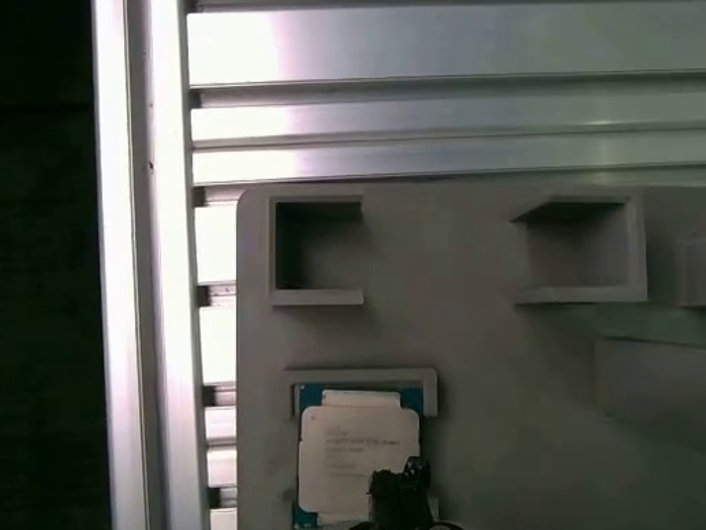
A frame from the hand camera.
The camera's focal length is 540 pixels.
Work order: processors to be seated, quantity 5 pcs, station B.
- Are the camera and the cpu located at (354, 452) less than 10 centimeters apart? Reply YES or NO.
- NO
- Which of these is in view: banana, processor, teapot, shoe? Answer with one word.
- Processor
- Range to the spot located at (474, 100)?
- The camera is 22.5 centimeters from the spot located at (474, 100).
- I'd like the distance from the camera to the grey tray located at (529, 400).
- 21.0 centimeters, roughly.
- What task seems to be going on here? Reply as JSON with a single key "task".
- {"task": "picking up or placing a computer chip in a holder"}
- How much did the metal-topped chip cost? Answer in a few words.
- Can't tell from the photo.
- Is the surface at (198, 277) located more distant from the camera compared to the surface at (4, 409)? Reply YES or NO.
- NO
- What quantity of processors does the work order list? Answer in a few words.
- 5 pcs
